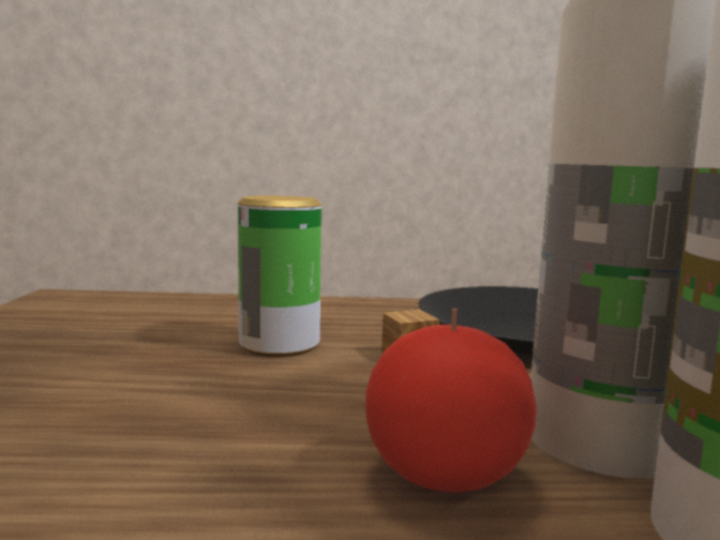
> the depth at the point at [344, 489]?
28.4 cm
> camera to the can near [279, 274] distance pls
45.3 cm
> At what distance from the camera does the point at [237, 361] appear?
45.7 cm
